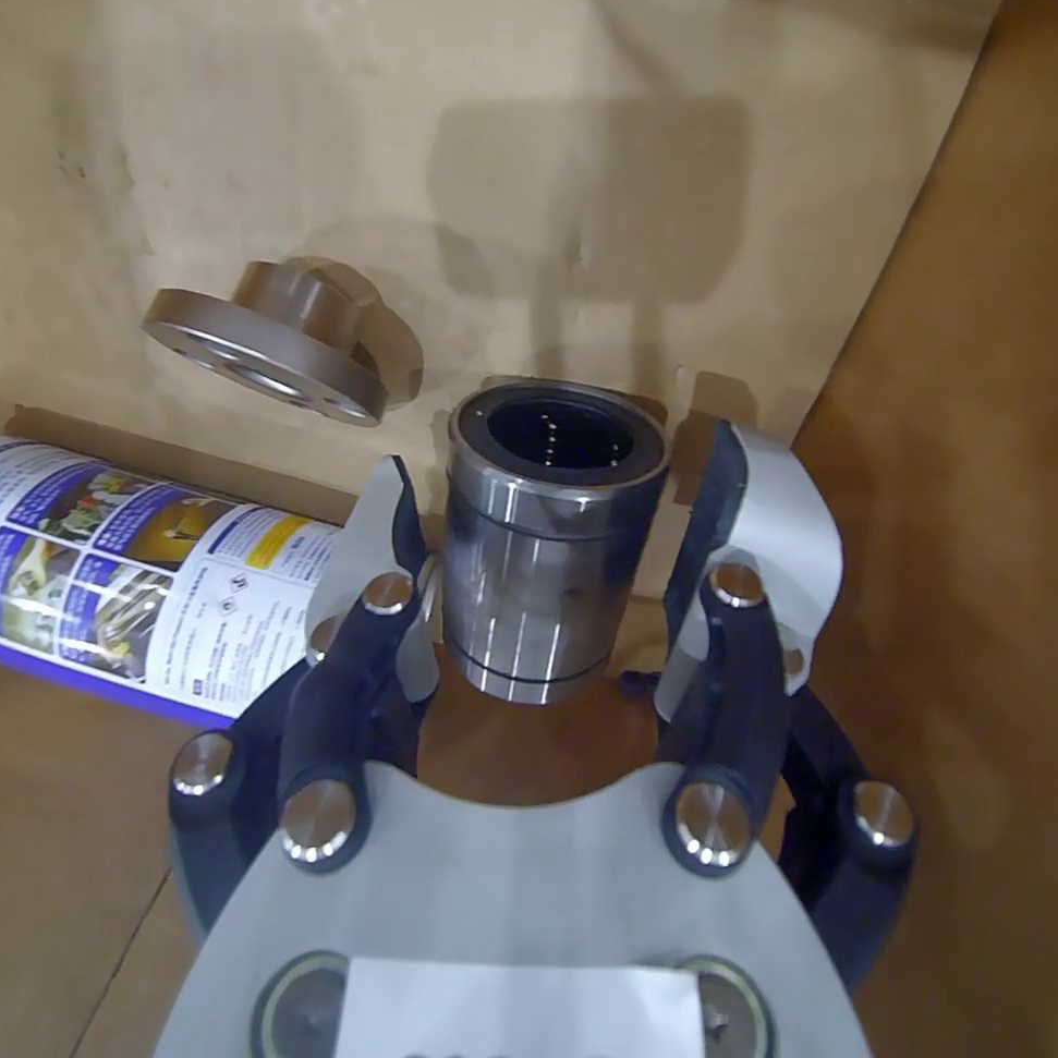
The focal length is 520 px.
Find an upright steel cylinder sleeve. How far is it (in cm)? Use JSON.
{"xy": [547, 550], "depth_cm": 10.6}
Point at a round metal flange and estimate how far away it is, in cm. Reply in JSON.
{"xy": [281, 354], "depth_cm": 10.8}
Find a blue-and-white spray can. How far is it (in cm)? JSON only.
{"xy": [76, 574], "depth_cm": 12.5}
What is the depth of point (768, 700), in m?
0.068
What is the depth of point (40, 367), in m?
0.156
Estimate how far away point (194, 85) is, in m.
0.112
